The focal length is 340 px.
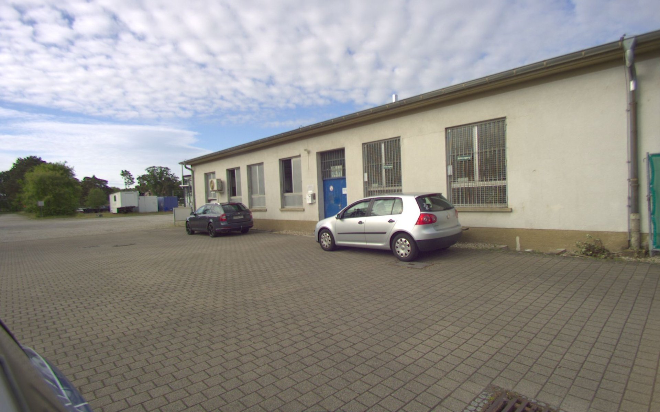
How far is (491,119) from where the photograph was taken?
29.2 ft

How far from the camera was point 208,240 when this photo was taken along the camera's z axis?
45.9ft

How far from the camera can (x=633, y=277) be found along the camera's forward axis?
525cm

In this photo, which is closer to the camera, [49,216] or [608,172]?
[608,172]

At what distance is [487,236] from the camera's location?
8.96 metres

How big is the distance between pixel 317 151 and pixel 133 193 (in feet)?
172

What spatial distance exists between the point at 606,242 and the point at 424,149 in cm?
487

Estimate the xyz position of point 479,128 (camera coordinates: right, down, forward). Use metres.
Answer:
(4.04, -1.96, 9.00)

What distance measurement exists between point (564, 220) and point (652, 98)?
274 cm

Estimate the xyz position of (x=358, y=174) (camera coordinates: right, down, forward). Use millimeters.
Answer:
(1177, -1030, 12181)

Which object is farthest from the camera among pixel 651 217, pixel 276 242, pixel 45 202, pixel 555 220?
pixel 45 202

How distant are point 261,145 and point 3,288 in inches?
429

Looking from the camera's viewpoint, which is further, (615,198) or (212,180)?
(212,180)

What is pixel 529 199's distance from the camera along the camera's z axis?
323 inches

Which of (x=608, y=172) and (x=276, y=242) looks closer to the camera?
(x=608, y=172)

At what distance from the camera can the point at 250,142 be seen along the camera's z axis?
53.3 ft

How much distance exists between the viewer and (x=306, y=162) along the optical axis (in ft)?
46.9

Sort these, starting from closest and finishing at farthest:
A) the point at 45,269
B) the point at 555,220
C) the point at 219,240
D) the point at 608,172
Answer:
the point at 608,172 < the point at 555,220 < the point at 45,269 < the point at 219,240

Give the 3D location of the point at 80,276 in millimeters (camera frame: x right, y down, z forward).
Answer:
(-5281, 1498, 7409)

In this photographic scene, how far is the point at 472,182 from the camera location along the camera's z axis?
9334 mm

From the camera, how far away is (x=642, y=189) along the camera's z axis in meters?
6.70

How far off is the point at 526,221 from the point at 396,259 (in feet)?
11.1

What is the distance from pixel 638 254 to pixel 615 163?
1.80 metres
